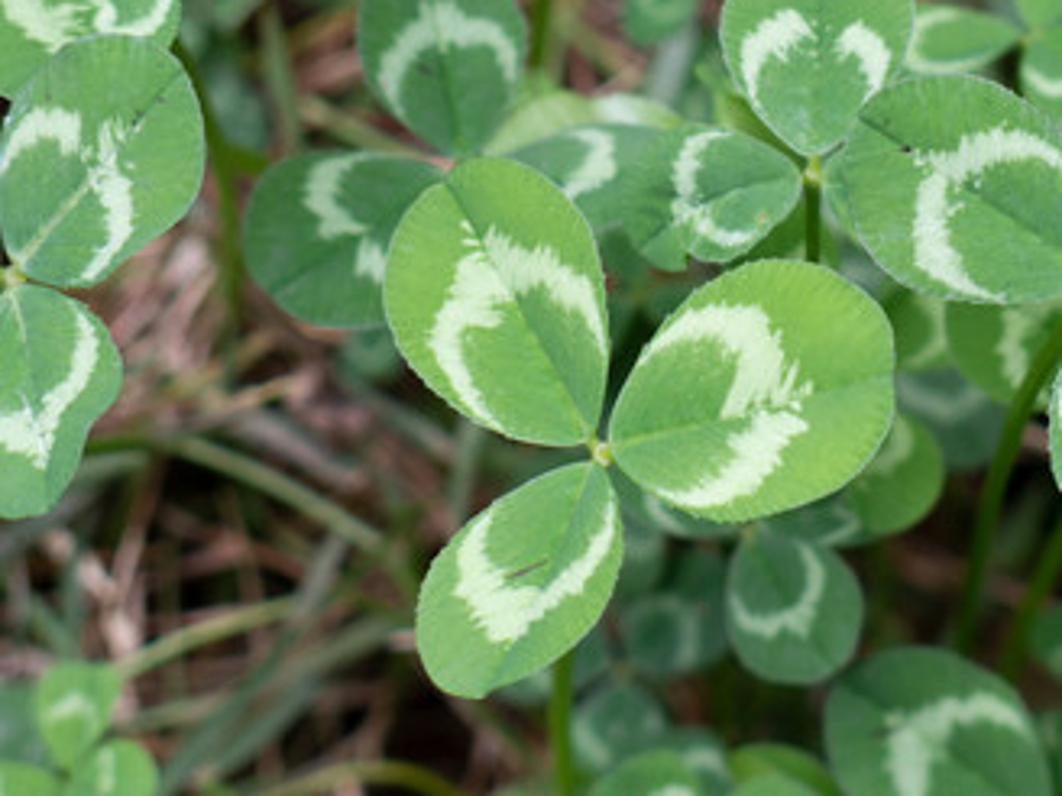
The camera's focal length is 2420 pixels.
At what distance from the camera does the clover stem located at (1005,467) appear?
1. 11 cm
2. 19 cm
2. 19 cm
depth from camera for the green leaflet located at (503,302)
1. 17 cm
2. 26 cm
1. 17 cm
